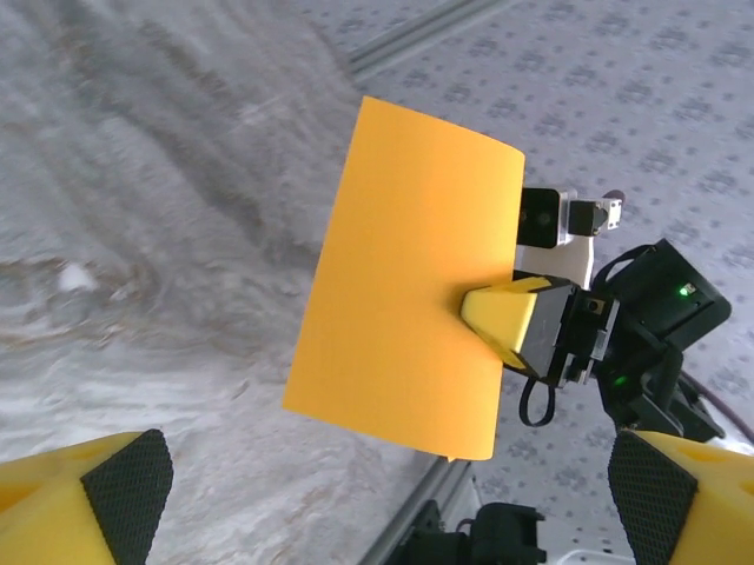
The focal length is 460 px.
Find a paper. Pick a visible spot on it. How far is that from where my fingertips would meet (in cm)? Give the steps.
Where the fingertips would meet: pixel (389, 457), depth ≈ 9.3 cm
Paper: pixel (412, 341), depth ≈ 26.0 cm
Ahead = object depth − fingertip depth = 26.0 − 9.3 = 16.7 cm
Right of the fingertips ≈ 1.6 cm
Down from the fingertips ≈ -0.2 cm
Total distance = √(ahead² + right² + down²) = √(16.7² + 1.6² + (-0.2)²) = 16.8 cm
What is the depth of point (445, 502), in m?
0.681
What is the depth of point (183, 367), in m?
0.324
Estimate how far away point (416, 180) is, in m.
0.252
